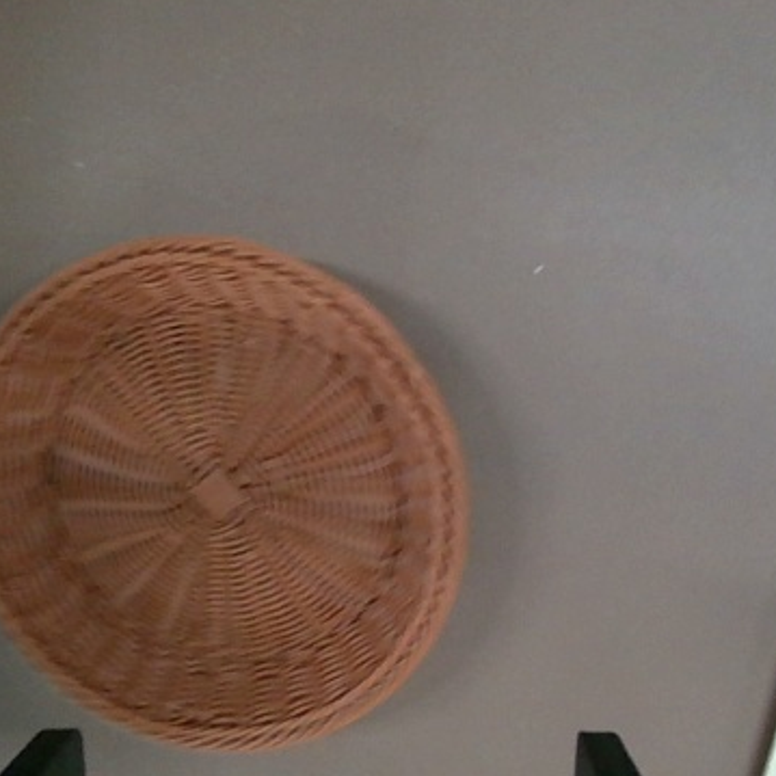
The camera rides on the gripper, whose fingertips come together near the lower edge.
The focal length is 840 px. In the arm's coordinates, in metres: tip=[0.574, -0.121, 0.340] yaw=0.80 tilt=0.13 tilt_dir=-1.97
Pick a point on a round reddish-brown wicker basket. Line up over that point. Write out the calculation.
Round reddish-brown wicker basket: pixel (208, 470)
Going straight down, the gripper lands at: (439, 463)
Error right in the image: about -0.142 m
Error up in the image: about -0.015 m
Image right, in the arm's axes = (cos(yaw), sin(yaw)) = (cos(0.80), sin(0.80)) = (0.697, 0.717)
Image up, in the arm's axes = (-sin(yaw), cos(yaw)) = (-0.717, 0.697)
Move = error right * image right + error up * image up = -0.142 * (0.697, 0.717) + (-0.015) * (-0.717, 0.697) = (-0.088, -0.112) m
New position = tip + move = (0.574, -0.121) + (-0.088, -0.112) = (0.486, -0.233) m
Length of the move = sqrt((-0.088)^2 + (-0.112)^2) = 0.142 m
Already lined up (within 0.02 m)? 0.142 >= 0.02, so no
